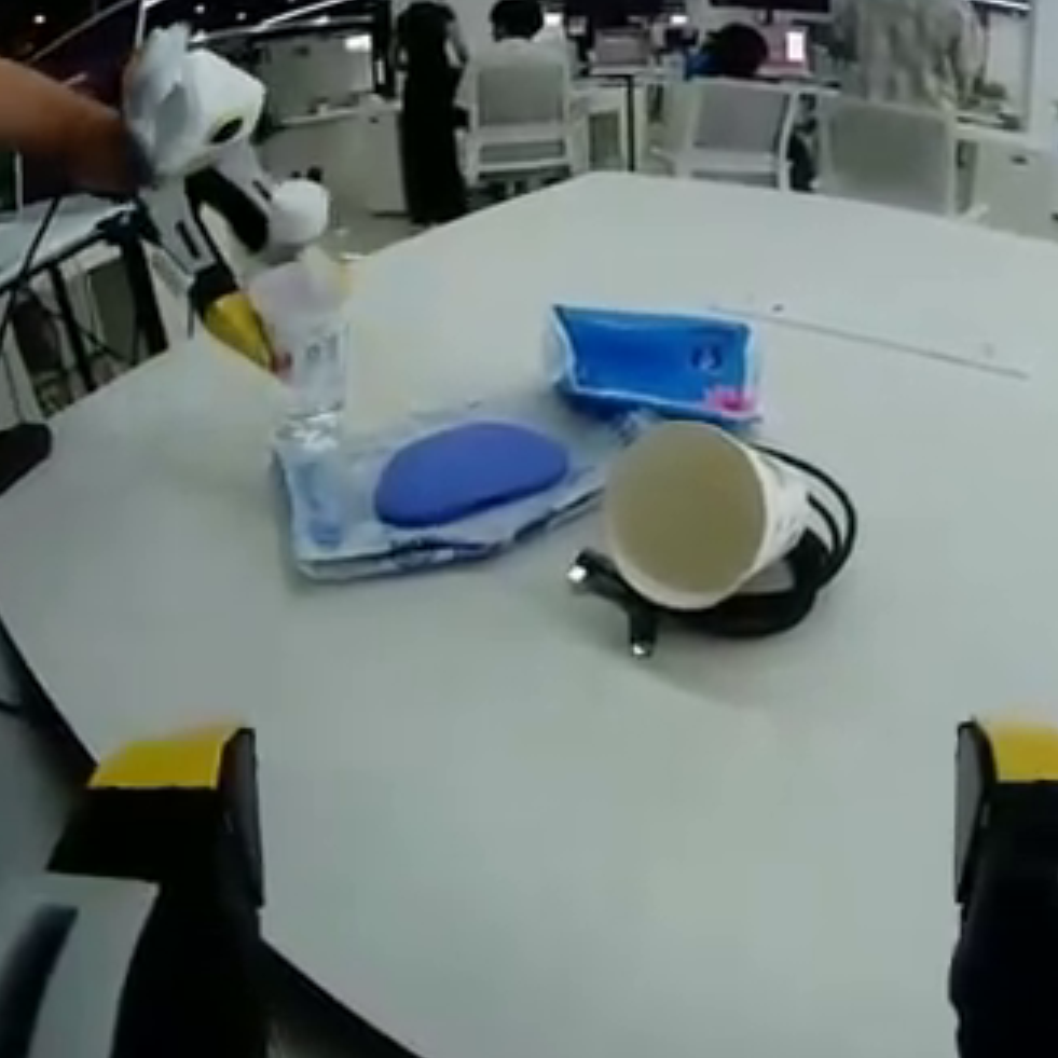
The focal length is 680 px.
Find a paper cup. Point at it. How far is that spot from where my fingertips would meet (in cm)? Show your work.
Where the fingertips would meet: pixel (659, 722), depth: about 12.8 cm
Paper cup: pixel (703, 512), depth: about 25.7 cm
Ahead = object depth - fingertip depth = 25.7 - 12.8 = 12.9 cm
Right of the fingertips: about 2.7 cm
Down from the fingertips: about -2.9 cm
Straight-line distance = sqrt(ahead^2 + right^2 + down^2) = sqrt(12.9^2 + 2.7^2 + (-2.9)^2) = 13.5 cm
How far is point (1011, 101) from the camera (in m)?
4.348
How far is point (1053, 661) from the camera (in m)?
0.252
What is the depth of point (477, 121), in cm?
280.1
